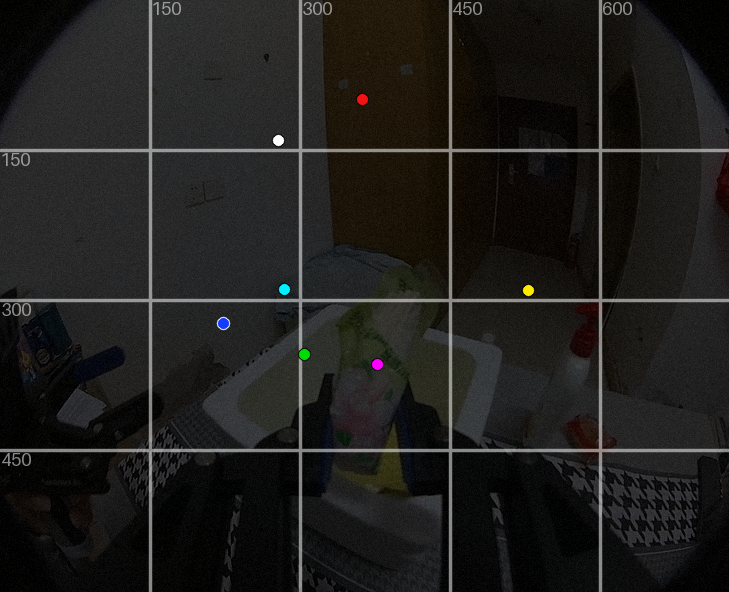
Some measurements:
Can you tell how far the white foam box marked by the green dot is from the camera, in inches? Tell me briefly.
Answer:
Roughly 9.5 in from the viewpoint.
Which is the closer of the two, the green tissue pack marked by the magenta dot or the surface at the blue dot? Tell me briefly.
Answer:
Pretty sure it's the green tissue pack marked by the magenta dot.
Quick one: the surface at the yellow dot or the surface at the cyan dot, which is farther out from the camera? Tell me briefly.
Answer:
The surface at the yellow dot is the more distant one.
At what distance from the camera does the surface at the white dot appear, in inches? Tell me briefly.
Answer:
42.3 in from the camera.
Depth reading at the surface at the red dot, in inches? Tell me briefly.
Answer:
Looks like 43.5 in.
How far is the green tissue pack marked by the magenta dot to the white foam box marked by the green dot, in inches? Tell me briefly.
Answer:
I'd say 6.1 in.
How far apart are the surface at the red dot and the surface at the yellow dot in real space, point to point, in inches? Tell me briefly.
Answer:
Roughly 83.5 in in a straight line.
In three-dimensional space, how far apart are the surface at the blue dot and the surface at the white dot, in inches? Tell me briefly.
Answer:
It's about 34.3 in.
